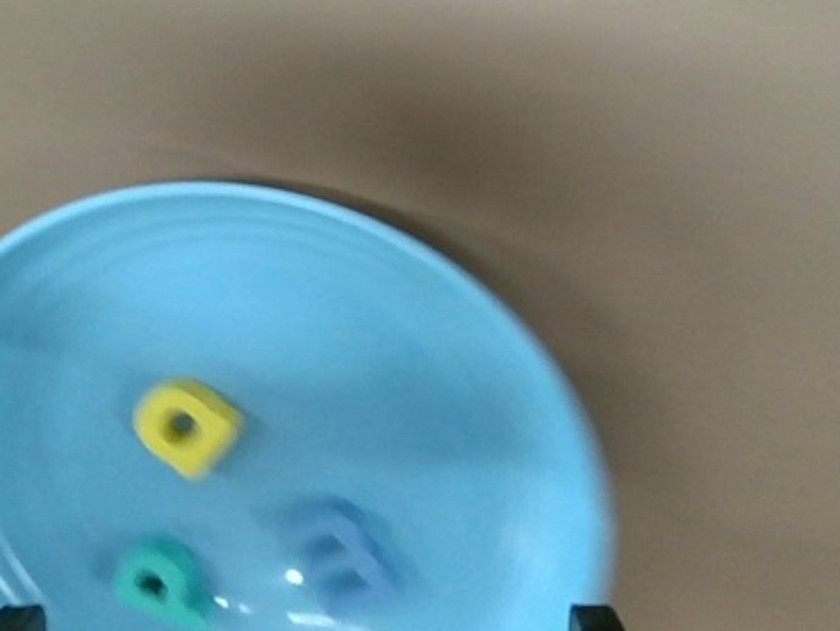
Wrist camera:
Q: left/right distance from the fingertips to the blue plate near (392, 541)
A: 1.8 cm to the right
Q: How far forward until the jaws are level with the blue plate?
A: About 9.7 cm
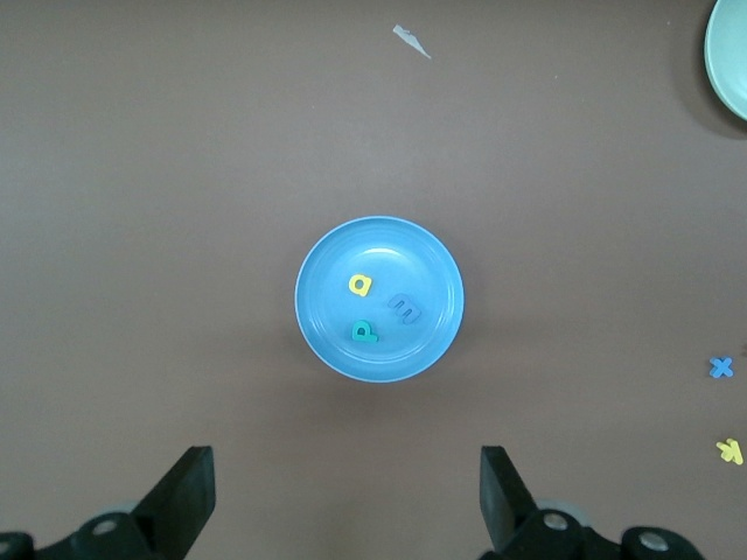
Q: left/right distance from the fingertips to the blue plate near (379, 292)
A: 1.3 cm to the right
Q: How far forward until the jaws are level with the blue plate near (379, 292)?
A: About 39.1 cm
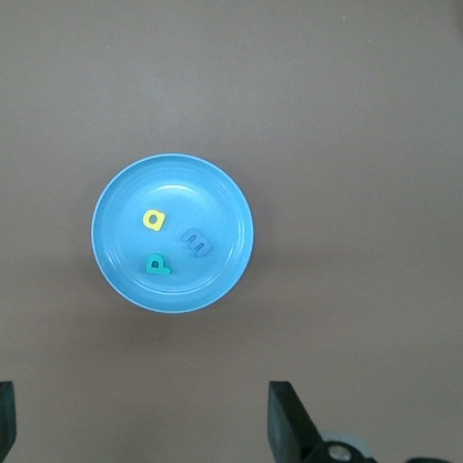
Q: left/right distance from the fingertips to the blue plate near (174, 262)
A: 1.6 cm to the right
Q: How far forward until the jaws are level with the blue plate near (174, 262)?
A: About 38.8 cm
